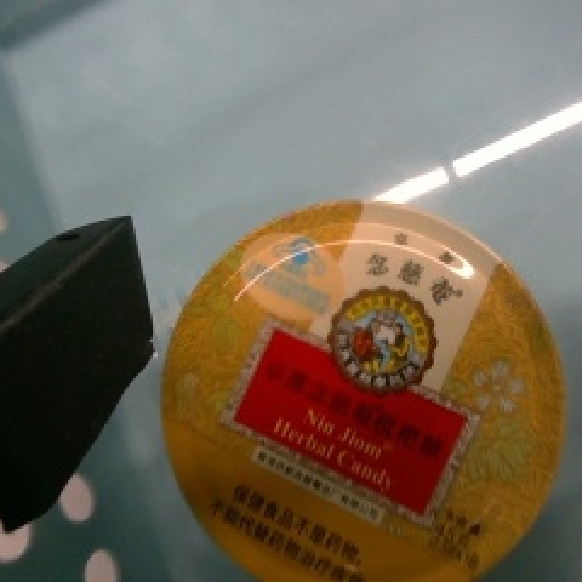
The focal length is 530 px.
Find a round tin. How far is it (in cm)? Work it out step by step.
Location: (364, 379)
Edges: (163, 391), (561, 391)
Size in pixels = 561 − 163 = 398 px
Actual size ≈ 6.9 cm
Distance = focal length × actual size / size in pixels = 530 × 6.9 / 398 = 9.2 cm
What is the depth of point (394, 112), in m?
0.119
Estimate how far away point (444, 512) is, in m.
0.087
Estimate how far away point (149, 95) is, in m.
0.126
